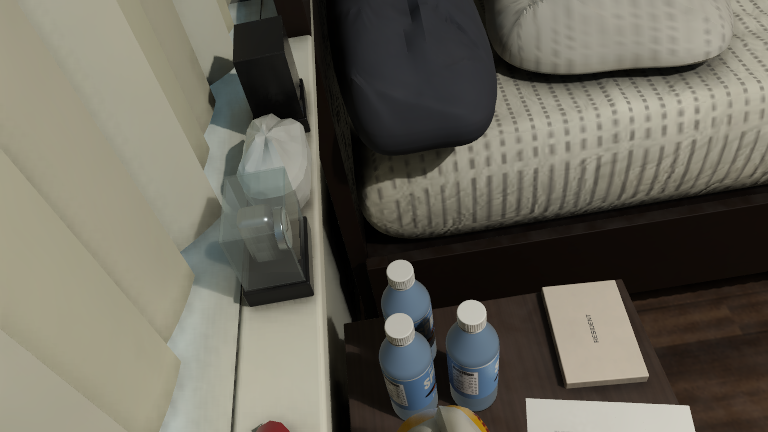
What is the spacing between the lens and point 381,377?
80.7cm

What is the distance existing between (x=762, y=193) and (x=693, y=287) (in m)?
0.448

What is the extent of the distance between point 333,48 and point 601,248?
62.2 centimetres

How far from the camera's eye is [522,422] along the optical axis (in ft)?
2.435

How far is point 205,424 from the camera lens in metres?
0.424

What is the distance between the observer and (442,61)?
0.789 m

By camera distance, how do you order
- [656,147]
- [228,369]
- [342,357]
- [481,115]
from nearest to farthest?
1. [228,369]
2. [481,115]
3. [656,147]
4. [342,357]

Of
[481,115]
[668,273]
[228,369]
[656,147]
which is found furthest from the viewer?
[668,273]

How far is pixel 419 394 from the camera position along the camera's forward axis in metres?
0.695

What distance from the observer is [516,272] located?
1130mm

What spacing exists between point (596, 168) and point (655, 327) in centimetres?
61.7

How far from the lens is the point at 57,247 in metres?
0.307

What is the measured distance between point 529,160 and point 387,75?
30.6 cm

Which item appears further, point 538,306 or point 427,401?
point 538,306

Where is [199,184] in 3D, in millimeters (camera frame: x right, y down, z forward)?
(-157, -27, 495)

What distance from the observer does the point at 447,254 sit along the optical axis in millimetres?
1067

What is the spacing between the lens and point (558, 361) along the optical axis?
2.578 feet

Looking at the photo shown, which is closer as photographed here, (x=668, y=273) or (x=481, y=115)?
(x=481, y=115)

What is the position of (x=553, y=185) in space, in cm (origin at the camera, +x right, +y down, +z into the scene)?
(29.0, -5.2, 99.3)

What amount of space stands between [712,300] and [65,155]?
1.485m

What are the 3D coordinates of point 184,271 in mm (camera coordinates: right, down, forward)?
(-162, 45, 470)

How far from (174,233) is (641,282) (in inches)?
39.96

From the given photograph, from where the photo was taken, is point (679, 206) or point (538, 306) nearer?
point (538, 306)
